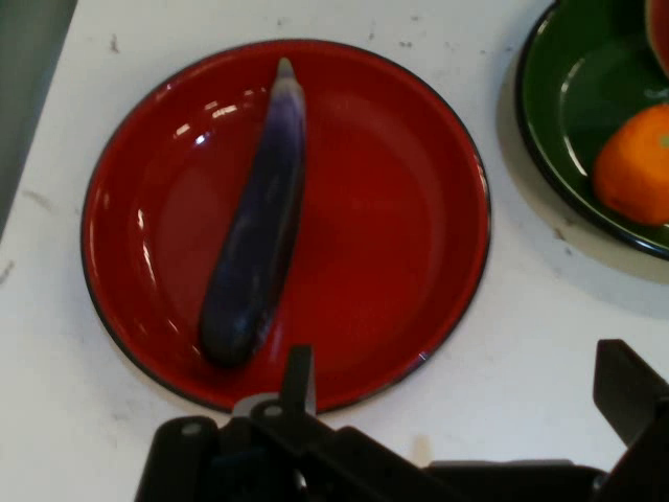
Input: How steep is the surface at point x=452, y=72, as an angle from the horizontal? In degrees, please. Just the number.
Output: 0
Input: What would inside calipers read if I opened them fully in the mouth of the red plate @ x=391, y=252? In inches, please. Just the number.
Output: 9.2
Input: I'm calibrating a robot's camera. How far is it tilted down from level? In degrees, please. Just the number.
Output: 68
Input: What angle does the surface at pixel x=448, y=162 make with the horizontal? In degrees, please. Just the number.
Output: 54
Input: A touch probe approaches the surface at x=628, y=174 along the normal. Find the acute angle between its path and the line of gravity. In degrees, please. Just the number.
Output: 68
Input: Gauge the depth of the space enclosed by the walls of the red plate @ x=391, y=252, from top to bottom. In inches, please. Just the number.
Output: 1.2
